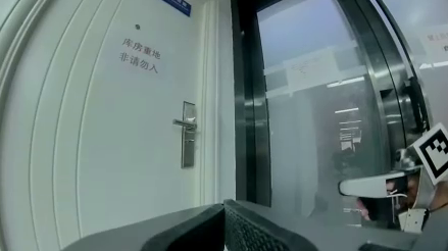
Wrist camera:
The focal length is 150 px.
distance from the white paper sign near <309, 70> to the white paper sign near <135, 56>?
Approximately 99.5 cm.
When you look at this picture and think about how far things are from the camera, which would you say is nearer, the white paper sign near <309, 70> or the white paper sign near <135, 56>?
The white paper sign near <135, 56> is nearer.
